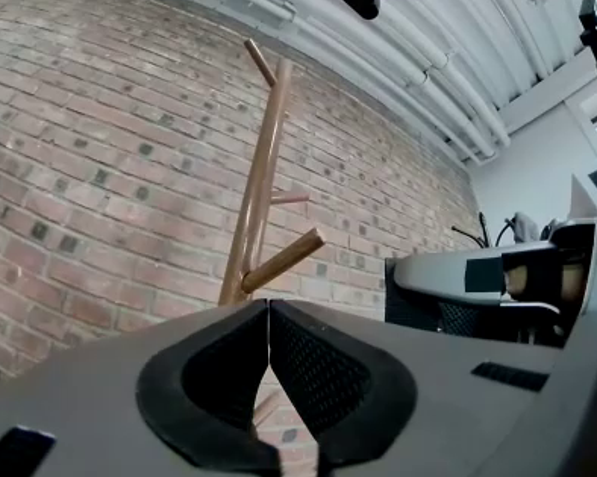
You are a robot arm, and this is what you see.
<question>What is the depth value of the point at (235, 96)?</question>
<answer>about 66.5 centimeters</answer>
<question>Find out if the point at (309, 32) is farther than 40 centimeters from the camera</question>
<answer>yep</answer>
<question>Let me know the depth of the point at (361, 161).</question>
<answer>about 94.2 centimeters</answer>
